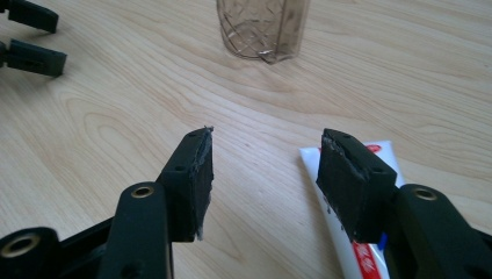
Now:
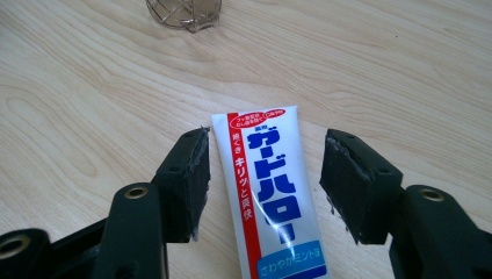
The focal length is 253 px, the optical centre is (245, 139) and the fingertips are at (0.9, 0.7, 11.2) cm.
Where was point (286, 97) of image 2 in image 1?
[372, 130]
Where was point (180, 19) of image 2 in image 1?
[257, 50]
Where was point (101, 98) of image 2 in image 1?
[184, 127]
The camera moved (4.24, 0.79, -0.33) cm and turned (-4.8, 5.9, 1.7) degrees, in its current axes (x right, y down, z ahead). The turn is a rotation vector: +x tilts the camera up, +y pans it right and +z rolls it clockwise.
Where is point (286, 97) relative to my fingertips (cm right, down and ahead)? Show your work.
In image 1: (372, 130)
Lens distortion: small
Without the rotation = (372, 130) rotated by (4.8, -5.9, -1.7) degrees = (341, 106)
Disparity in x = 341 - 286 = 55 px
Pixels from centre = 341 - 245 = 96 px
Depth = (focal length × move right - pixels from centre × move ahead) / disparity = (253 × 4.24 - 96 × (-0.33)) / 55 = (1072.72 - (-31.68)) / 55 = 1104.4 / 55 = 20.1 cm
Right of the camera = (x - centre x) × depth / focal length = (286 - 245) × 20.1 / 253 = 3.3 cm
Down from the camera = (y - centre y) × depth / focal length = (97 - 139) × 20.1 / 253 = -3.3 cm
From the fingertips = (right, down, depth) - fingertips = (3.3, -3.3, 20.1) - (0.9, 0.7, 11.2) = (2.4, -4.0, 8.9) cm
If I closed now, would that point be between the fingertips? no
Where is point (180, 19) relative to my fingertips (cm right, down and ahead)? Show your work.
In image 1: (257, 50)
Lens distortion: small
Without the rotation = (257, 50) rotated by (4.8, -5.9, -1.7) degrees = (228, 25)
Disparity in x = 228 - 180 = 48 px
Pixels from centre = 228 - 245 = -17 px
Depth = (focal length × move right - pixels from centre × move ahead) / disparity = (253 × 4.24 - (-17) × (-0.33)) / 48 = (1072.72 - 5.61) / 48 = 1067.11 / 48 = 22.2 cm
Right of the camera = (x - centre x) × depth / focal length = (180 - 245) × 22.2 / 253 = -5.7 cm
Down from the camera = (y - centre y) × depth / focal length = (19 - 139) × 22.2 / 253 = -10.5 cm
From the fingertips = (right, down, depth) - fingertips = (-5.7, -10.5, 22.2) - (0.9, 0.7, 11.2) = (-6.6, -11.2, 11.0) cm
If I closed now, would that point be between the fingertips? no
